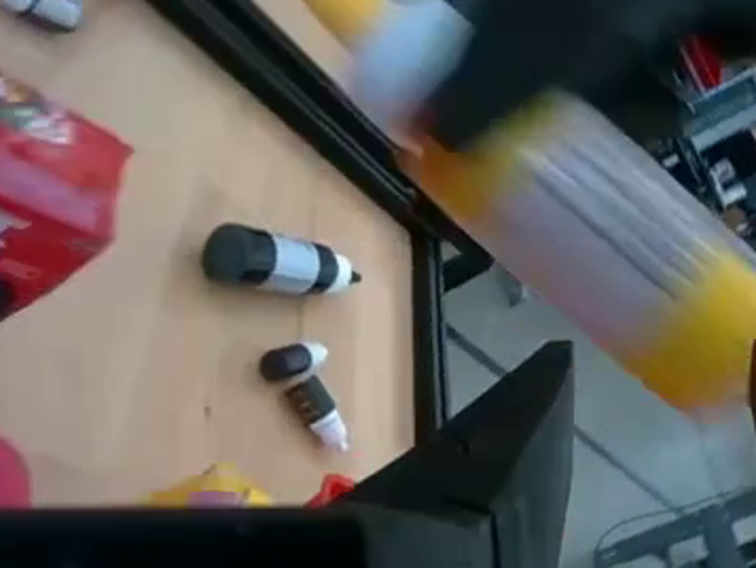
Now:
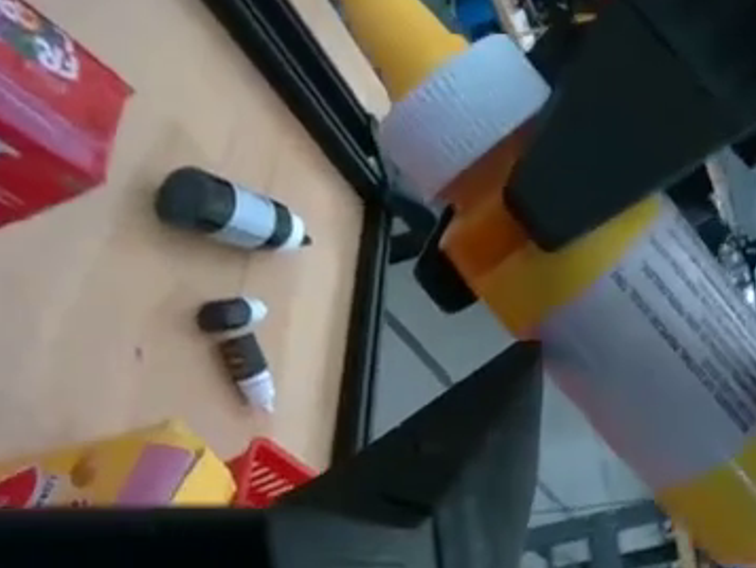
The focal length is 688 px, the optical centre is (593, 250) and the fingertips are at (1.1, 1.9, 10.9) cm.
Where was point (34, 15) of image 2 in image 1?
[21, 90]
